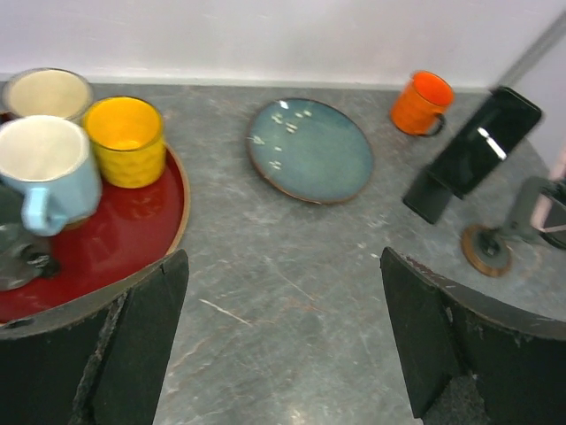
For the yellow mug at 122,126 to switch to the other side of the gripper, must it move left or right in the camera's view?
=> right
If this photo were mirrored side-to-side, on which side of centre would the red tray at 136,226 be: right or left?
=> right
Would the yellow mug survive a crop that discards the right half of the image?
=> yes
